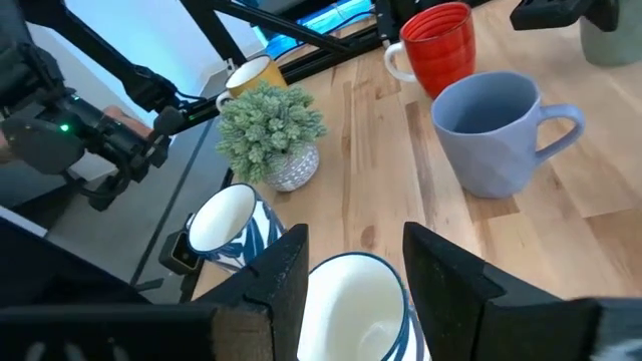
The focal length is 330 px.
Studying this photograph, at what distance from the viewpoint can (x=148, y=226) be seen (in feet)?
7.759

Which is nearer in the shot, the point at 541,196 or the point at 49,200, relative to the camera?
the point at 541,196

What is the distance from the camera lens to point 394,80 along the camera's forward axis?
553 mm

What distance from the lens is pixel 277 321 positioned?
62mm

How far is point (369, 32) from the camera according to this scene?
679 mm

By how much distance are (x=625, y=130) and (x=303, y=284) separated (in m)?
0.379

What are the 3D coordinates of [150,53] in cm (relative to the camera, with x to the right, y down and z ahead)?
(-170.4, -123.4, 311.6)

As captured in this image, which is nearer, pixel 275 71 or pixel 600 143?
pixel 600 143

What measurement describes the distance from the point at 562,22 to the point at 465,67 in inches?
5.72

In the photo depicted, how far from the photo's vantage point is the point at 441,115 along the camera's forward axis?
1.044 feet

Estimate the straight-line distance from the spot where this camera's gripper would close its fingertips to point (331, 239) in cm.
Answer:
28.7

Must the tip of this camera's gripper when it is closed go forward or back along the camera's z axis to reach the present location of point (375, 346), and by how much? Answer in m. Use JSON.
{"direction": "forward", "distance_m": 0.085}

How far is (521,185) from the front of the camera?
1.034ft

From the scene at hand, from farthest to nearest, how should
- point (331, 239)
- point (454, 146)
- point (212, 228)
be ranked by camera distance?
1. point (331, 239)
2. point (212, 228)
3. point (454, 146)

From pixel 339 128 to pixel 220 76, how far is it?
136.37 inches

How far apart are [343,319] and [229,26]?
626 mm

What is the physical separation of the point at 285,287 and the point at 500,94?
316mm

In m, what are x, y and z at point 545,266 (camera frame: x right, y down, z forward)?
(0.182, 0.071, 0.269)

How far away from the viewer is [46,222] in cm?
337.9

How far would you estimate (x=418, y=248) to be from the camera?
88 millimetres

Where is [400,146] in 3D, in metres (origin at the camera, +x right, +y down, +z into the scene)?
(0.099, -0.046, 0.440)

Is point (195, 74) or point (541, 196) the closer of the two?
point (541, 196)

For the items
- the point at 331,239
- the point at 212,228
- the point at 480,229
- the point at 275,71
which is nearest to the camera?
the point at 480,229

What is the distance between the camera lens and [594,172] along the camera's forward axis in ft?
0.987

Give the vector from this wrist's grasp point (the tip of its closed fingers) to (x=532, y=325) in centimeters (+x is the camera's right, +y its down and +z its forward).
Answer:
(2.1, 0.3, -6.0)

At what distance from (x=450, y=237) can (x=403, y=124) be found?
0.198 metres

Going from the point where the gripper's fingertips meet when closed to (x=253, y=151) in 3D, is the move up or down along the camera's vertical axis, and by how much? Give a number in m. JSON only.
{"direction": "up", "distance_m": 0.055}
